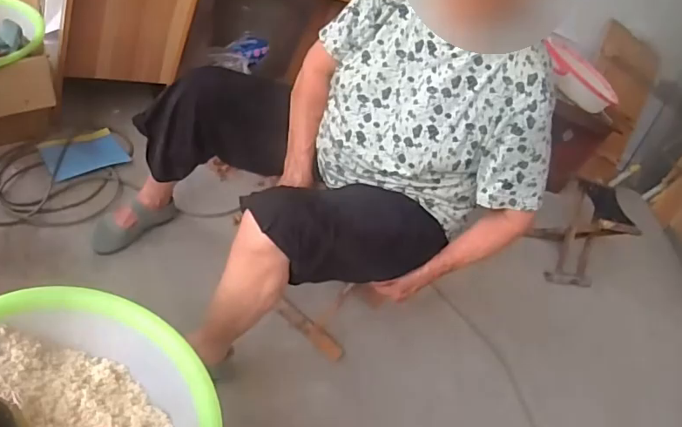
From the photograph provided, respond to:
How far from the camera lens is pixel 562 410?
1.452 m

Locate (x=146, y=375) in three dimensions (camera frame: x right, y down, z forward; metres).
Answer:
(-0.253, 0.214, 0.650)

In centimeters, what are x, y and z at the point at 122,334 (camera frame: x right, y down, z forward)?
(-28.4, 15.8, 64.7)

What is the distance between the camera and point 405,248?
0.948 metres

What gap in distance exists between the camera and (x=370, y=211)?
2.838 ft

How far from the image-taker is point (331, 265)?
84.9 centimetres

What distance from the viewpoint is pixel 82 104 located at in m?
1.353

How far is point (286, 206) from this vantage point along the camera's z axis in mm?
760

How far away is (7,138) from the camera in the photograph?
1150mm

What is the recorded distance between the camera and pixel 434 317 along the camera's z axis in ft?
4.963

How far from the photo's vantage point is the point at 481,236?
98.2 cm
